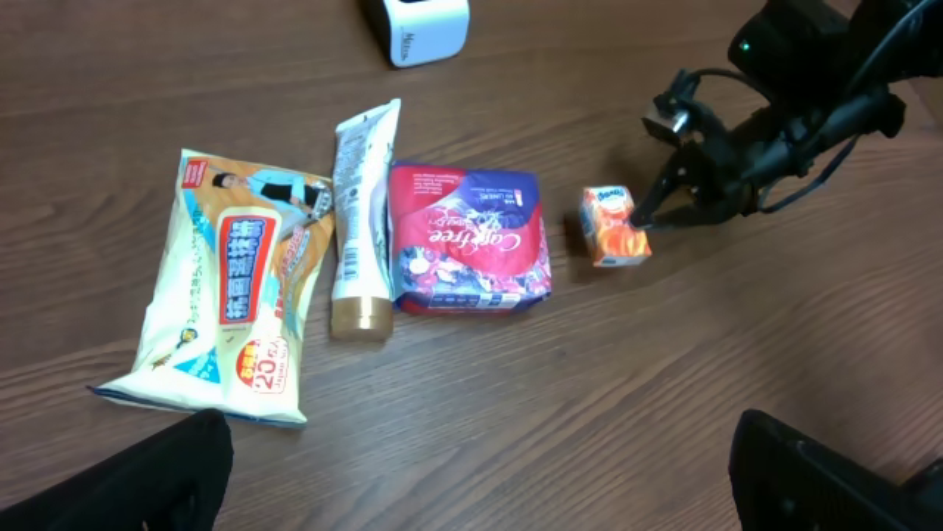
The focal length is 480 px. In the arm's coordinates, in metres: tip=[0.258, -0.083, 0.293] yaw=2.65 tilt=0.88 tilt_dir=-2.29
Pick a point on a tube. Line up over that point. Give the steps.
Tube: pixel (361, 304)
Spot straight below the gripper: (363, 456)
Offset right in the image: about -0.015 m
Offset up in the image: about 0.104 m
Image right, in the arm's axes = (cos(yaw), sin(yaw)) = (cos(2.65), sin(2.65)) = (-0.882, 0.472)
Image up, in the arm's axes = (-sin(yaw), cos(yaw)) = (-0.472, -0.882)
Move = offset right * image right + offset up * image up = -0.015 * (-0.882, 0.472) + 0.104 * (-0.472, -0.882) = (-0.036, -0.099) m
Goal = tip + move = (0.258, -0.083) + (-0.036, -0.099) = (0.222, -0.182) m
Length of the move = sqrt((-0.036)^2 + (-0.099)^2) = 0.105 m
Lined up already (within 0.02 m)? 0.105 >= 0.02, so no
